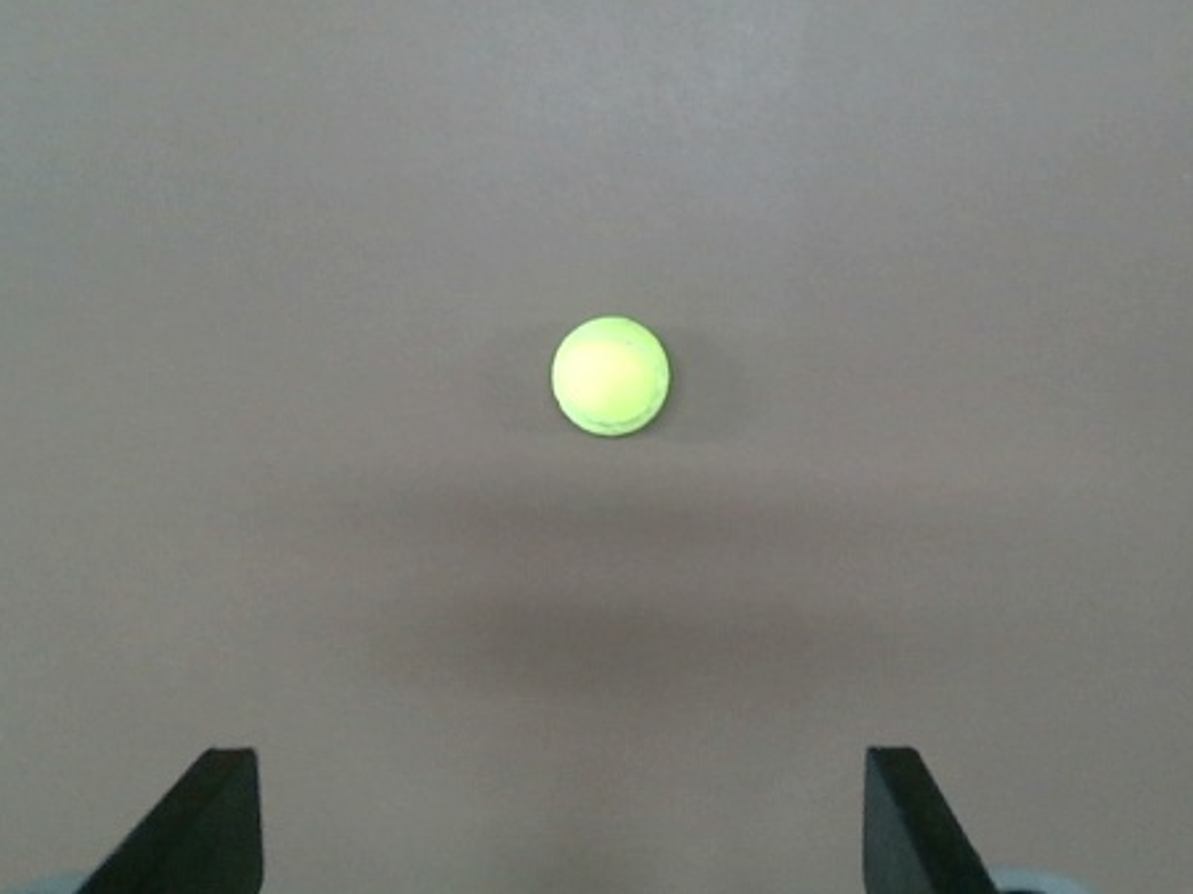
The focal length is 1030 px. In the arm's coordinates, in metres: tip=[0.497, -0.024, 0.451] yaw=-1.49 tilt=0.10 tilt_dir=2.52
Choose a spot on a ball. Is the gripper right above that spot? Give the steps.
Ball: pixel (611, 378)
Going straight down, the gripper lands at: (661, 368)
Error right in the picture ≈ -0.027 m
Error up in the picture ≈ -0.003 m
Picture right, in the arm's axes = (cos(yaw), sin(yaw)) = (cos(-1.49), sin(-1.49)) = (0.081, -0.997)
Picture up, in the arm's axes = (-sin(yaw), cos(yaw)) = (0.997, 0.081)
Move = error right × picture right + error up × picture up = -0.027 × (0.081, -0.997) + (-0.003) × (0.997, 0.081) = (-0.005, 0.027) m
Goal = tip + move = (0.497, -0.024) + (-0.005, 0.027) = (0.492, 0.003) m
Distance to move = √((-0.005)² + 0.027²) = 0.027 m
Lined up (within 0.02 m)? 0.027 ≥ 0.02, so no
